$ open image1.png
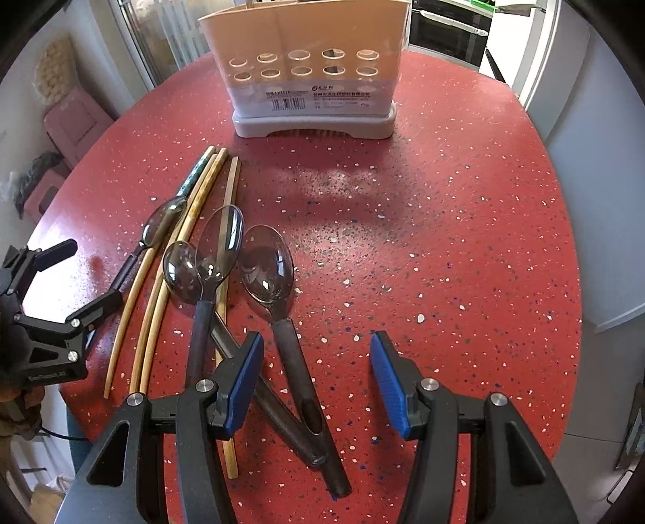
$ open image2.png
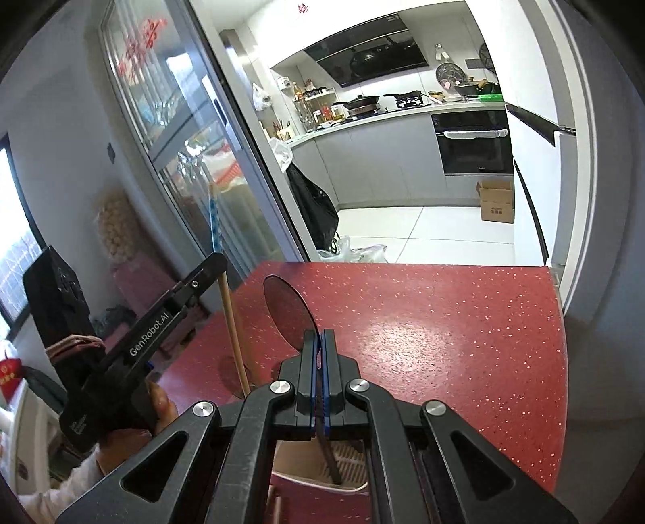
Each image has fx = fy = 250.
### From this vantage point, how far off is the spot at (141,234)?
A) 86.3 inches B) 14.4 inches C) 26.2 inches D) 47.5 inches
D

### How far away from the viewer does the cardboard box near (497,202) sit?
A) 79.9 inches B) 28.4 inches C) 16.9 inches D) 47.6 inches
D

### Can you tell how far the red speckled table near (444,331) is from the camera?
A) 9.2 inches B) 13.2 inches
B

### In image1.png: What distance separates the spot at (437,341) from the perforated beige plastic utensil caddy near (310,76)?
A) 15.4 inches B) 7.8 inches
B

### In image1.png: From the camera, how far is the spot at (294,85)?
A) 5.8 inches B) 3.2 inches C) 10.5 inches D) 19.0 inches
A

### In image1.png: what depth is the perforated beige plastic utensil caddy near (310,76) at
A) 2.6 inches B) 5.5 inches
B

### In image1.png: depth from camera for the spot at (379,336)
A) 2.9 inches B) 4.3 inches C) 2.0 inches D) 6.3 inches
B

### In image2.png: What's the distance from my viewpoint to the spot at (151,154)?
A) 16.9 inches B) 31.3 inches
B

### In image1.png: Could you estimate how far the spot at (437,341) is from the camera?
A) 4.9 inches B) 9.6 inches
A

